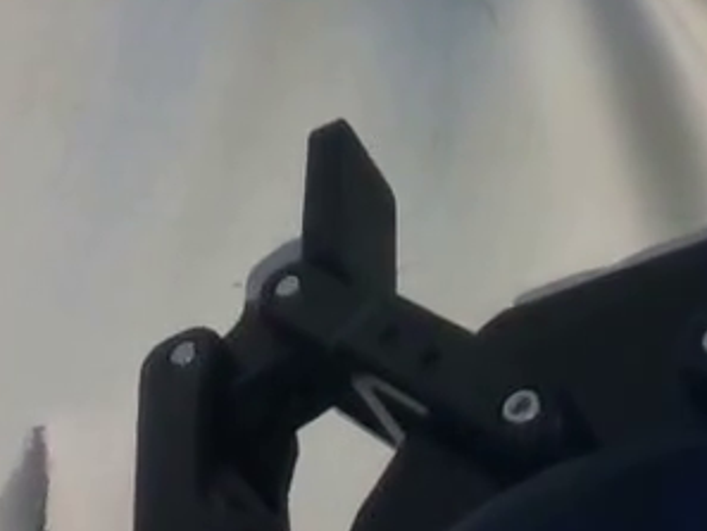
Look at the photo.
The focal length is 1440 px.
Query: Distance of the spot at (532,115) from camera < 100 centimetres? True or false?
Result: True
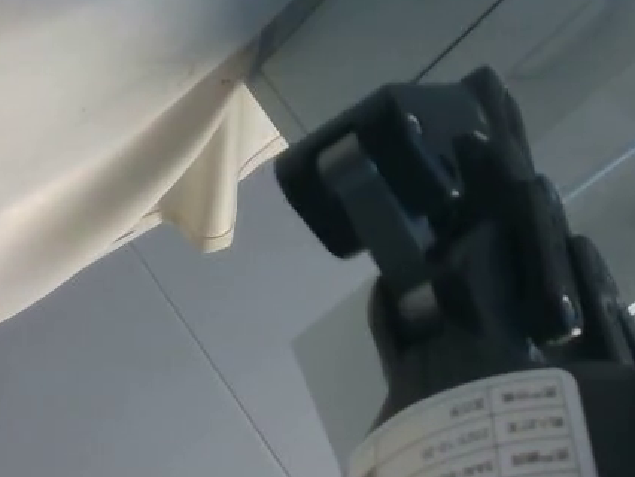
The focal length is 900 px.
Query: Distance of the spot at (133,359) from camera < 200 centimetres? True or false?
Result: True
